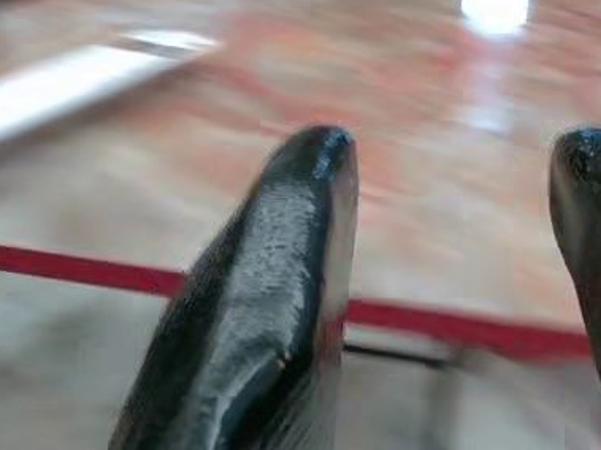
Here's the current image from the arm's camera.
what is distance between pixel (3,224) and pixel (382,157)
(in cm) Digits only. 23
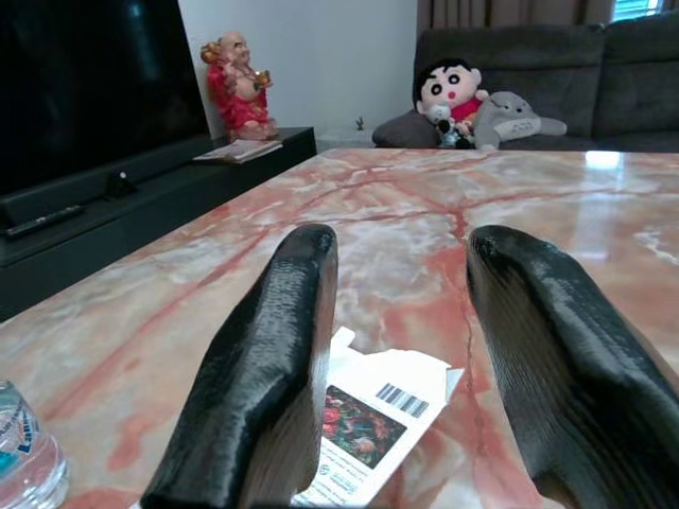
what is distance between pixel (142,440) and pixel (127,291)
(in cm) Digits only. 21
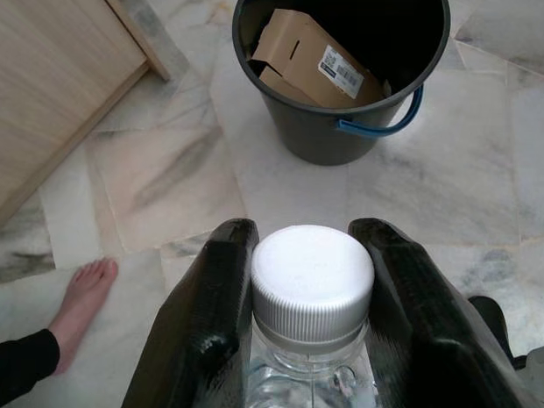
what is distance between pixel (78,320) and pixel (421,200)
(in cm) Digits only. 72
